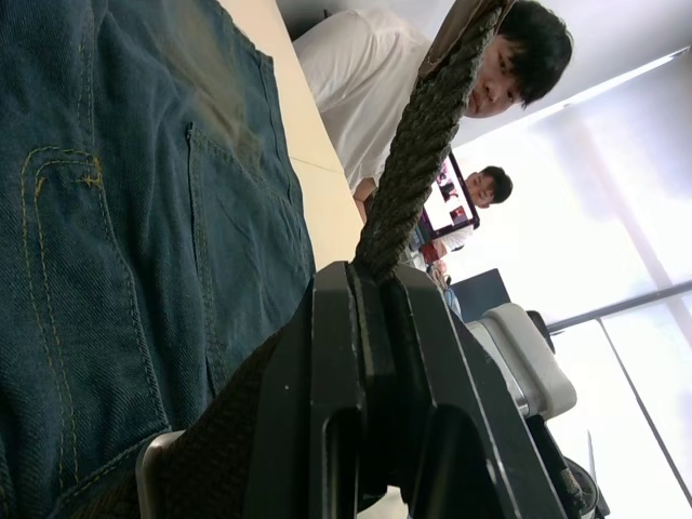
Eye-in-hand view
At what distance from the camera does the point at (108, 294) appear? 177mm
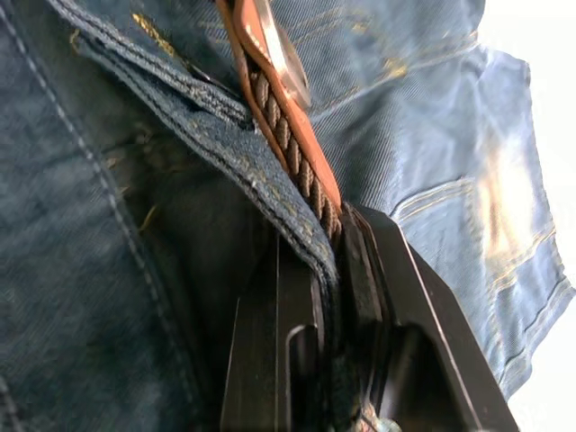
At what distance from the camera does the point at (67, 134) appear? 85mm
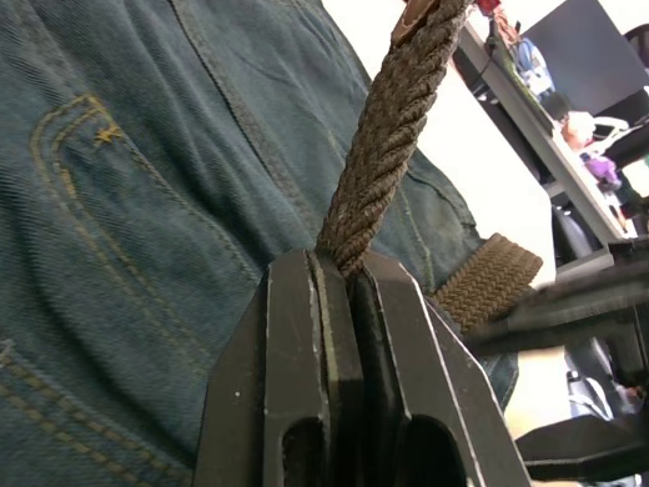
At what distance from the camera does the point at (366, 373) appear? 64mm
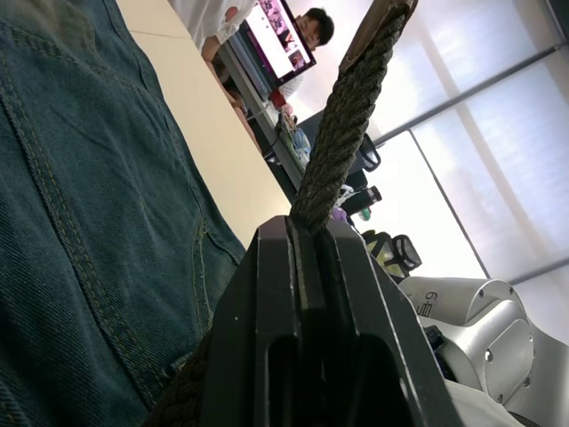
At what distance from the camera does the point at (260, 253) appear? 71mm
